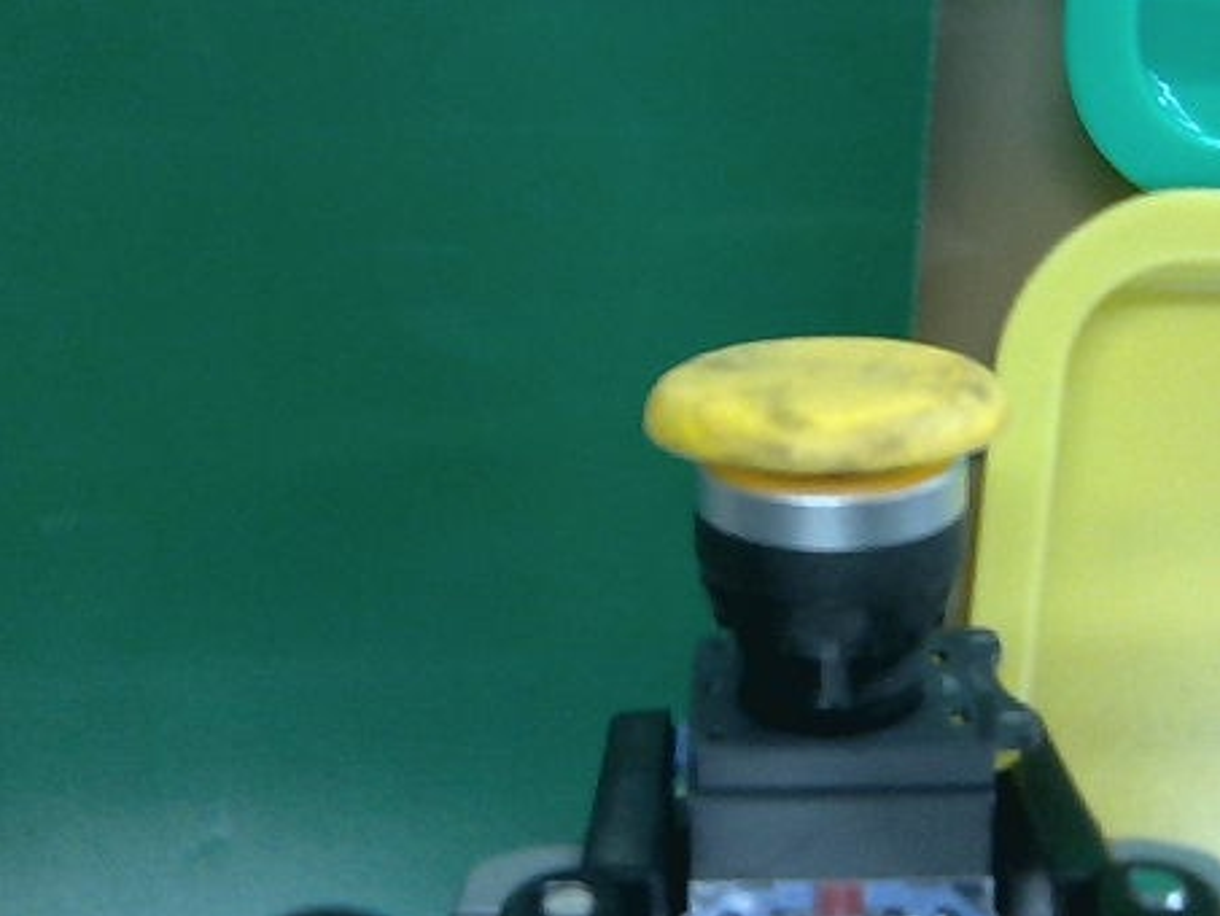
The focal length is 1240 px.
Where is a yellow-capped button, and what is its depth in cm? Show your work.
Location: (795, 405)
Opposite edges: (644, 421), (999, 398)
Size in pixels = sqrt((999 - 644)^2 + (421 - 398)^2) = 356 px
Physical size ≈ 3.9 cm
Distance = focal length * physical size / size in pixels = 1240 * 3.9 / 356 = 13.6 cm
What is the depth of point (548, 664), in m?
0.22
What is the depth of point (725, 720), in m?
0.13
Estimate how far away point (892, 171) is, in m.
0.21
